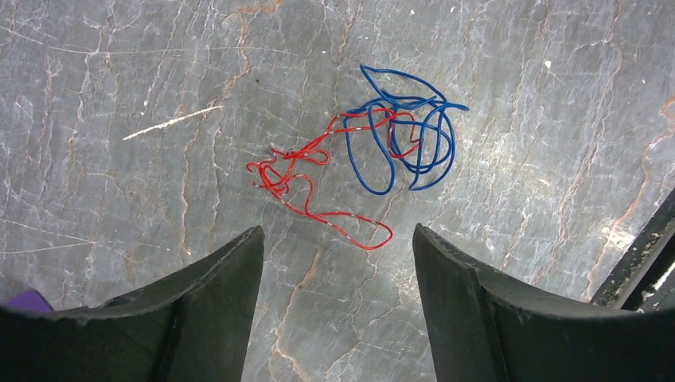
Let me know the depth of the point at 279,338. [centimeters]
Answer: 24.3
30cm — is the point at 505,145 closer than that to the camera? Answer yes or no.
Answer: Yes.
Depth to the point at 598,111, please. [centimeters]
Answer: 23.0
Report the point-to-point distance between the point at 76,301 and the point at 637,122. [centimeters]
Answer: 40.7
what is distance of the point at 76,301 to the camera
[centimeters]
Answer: 23.8
